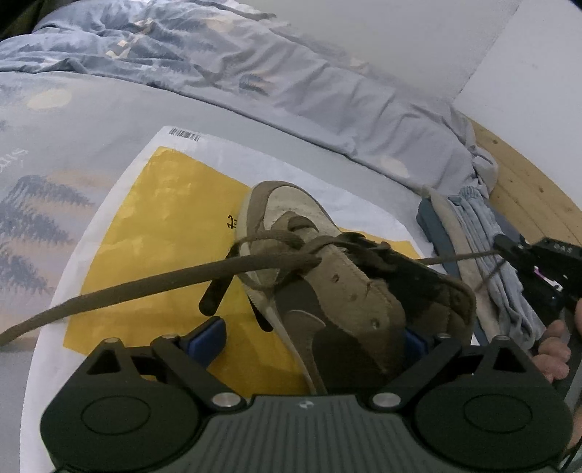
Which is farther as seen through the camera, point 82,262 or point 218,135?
point 218,135

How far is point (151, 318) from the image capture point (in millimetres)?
126

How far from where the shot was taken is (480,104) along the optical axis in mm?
1102

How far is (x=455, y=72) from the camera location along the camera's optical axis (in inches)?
44.94

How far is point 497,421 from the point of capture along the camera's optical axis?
0.042 m

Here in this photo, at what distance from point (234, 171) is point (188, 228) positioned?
0.101 metres

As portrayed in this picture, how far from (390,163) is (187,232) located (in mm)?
706

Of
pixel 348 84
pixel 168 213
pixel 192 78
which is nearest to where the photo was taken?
pixel 168 213

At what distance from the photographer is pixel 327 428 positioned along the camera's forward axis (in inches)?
1.96

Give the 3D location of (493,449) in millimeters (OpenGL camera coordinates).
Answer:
(38, -40, -34)

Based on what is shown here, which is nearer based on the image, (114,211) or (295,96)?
(114,211)

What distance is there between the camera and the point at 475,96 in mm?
1135

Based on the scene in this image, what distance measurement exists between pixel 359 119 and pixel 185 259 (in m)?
0.752

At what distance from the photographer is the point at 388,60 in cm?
108.0

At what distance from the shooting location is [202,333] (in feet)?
0.354

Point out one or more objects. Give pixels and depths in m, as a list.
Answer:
- brown shoe (327,277): 0.114 m
- yellow-and-white mailer bag (153,218): 0.164 m
- rumpled blue duvet (255,73): 0.591 m
- bed (91,120): 0.221 m

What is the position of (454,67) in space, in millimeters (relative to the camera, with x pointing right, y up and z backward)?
(860, 1083, -1119)

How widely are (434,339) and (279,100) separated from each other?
690 millimetres
